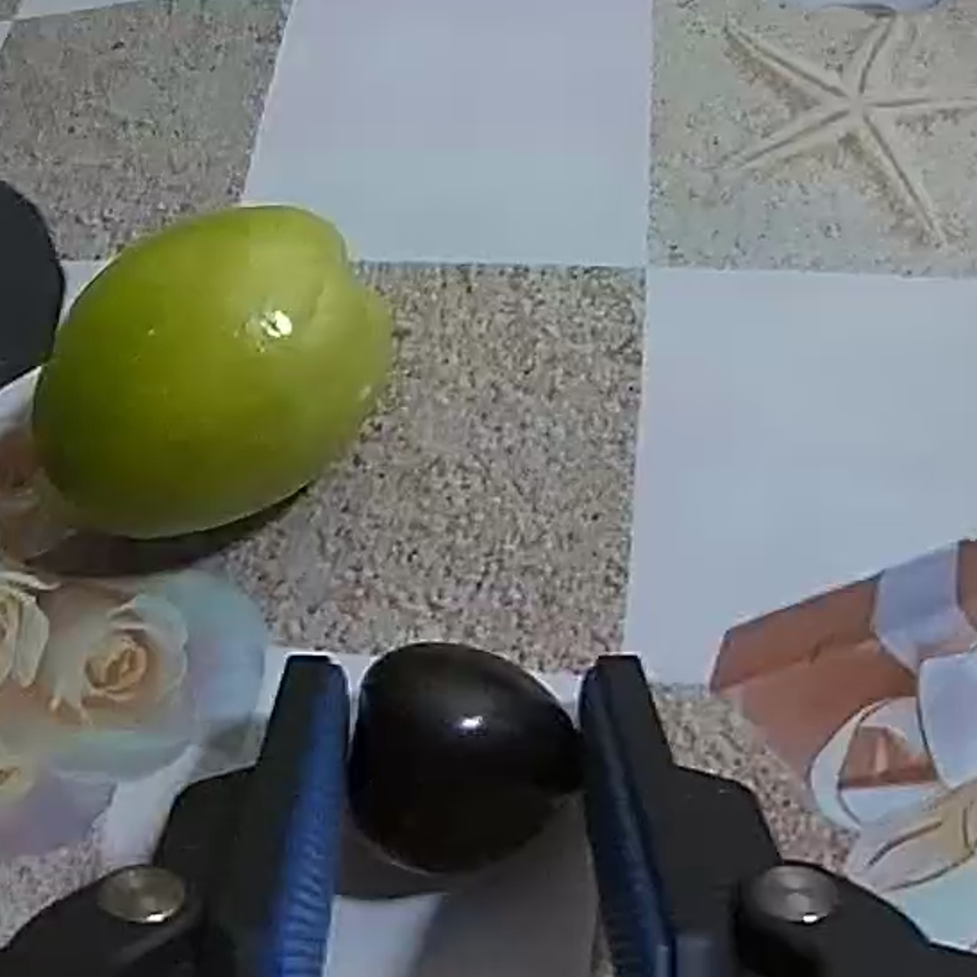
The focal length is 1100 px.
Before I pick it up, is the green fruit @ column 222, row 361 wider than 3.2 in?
No.
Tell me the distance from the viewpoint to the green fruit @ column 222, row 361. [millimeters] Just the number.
129
